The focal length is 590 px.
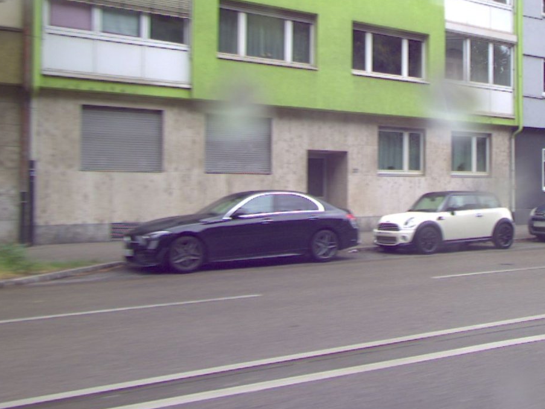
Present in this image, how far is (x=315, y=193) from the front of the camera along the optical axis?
18.5 m

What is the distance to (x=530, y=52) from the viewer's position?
2055 centimetres

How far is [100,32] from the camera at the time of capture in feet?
47.6

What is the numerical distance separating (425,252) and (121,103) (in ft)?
26.4

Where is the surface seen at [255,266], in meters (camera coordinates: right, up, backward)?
(-0.30, -1.15, -11.76)

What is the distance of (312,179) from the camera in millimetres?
18727

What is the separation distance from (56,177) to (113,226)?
168 centimetres

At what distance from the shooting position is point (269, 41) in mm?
16672

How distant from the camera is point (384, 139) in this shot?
18.8m

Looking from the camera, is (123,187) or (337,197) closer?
(123,187)

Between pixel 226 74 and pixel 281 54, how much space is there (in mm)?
1868

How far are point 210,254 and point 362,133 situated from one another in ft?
27.9

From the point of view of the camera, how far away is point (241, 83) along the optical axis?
15.8m

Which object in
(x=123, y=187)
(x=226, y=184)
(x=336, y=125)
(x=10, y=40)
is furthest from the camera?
(x=336, y=125)

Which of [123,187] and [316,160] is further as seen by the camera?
[316,160]

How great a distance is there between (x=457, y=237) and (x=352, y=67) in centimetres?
656

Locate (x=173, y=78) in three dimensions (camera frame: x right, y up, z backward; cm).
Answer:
(-244, 305, -1523)

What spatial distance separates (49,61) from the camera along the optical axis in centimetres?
1407

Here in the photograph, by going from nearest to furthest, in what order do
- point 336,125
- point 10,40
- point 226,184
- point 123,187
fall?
point 10,40 → point 123,187 → point 226,184 → point 336,125

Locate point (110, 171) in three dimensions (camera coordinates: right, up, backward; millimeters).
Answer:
(-3844, 801, -15060)

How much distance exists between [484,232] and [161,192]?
319 inches

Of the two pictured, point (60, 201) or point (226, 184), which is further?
point (226, 184)

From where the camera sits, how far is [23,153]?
1414 centimetres
